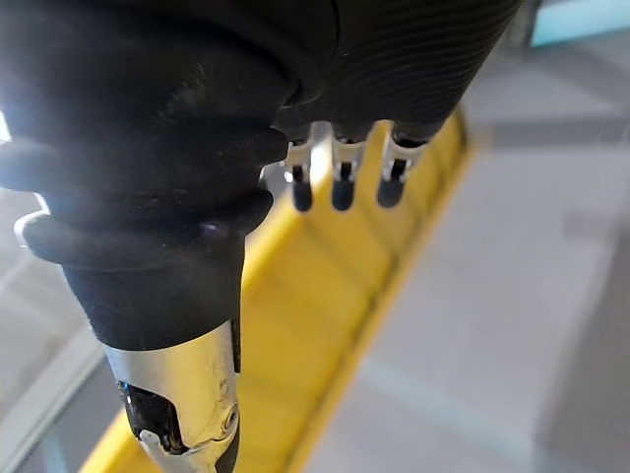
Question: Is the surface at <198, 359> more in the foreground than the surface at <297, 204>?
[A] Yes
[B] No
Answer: A

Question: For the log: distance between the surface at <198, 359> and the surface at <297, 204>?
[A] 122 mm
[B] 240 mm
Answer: A

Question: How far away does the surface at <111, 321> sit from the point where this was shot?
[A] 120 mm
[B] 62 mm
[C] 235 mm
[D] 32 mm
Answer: B

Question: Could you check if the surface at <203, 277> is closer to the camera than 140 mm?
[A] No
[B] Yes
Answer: B

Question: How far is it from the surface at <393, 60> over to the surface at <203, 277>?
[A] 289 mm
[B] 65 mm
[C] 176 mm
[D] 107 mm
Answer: B

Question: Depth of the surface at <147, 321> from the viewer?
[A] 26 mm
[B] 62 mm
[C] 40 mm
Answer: B

